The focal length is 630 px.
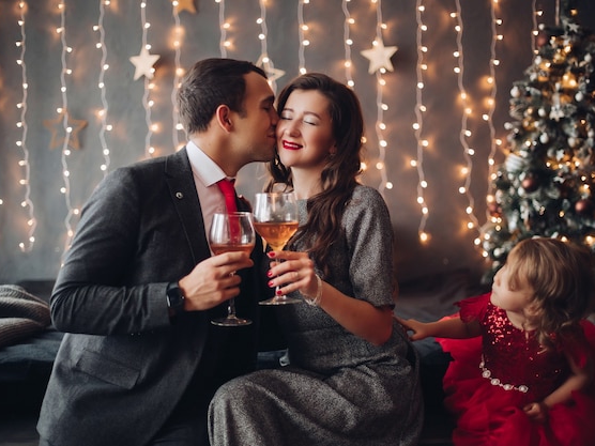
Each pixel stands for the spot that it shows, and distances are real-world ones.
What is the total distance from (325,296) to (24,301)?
2032 millimetres

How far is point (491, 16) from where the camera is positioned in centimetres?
485

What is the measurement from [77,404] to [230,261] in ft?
1.98

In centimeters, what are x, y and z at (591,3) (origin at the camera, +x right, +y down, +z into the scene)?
(218, -163, 474)

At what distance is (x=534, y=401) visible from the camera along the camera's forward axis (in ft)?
6.86

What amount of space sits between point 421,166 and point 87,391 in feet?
12.0

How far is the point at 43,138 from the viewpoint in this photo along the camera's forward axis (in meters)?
5.07

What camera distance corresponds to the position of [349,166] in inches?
79.5

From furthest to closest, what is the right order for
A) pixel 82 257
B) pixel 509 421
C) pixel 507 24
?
pixel 507 24 > pixel 509 421 > pixel 82 257

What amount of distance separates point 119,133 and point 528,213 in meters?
3.11

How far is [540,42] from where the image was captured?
3.99 meters

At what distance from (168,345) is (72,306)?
27 centimetres

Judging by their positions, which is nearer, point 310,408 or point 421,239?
point 310,408

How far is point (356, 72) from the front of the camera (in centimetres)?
488

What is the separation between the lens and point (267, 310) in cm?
203

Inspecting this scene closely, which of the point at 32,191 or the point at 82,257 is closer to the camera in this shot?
the point at 82,257

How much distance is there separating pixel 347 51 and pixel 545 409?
3.45 meters

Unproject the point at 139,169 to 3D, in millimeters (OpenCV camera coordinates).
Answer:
(-440, -149, 1766)

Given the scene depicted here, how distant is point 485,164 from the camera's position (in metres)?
4.86

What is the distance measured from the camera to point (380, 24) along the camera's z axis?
4.85 meters

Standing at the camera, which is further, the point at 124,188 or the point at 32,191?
the point at 32,191

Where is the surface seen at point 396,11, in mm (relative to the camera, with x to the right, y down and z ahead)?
(755, -1617, 4852)

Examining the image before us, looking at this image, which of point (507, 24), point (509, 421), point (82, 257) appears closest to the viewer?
point (82, 257)
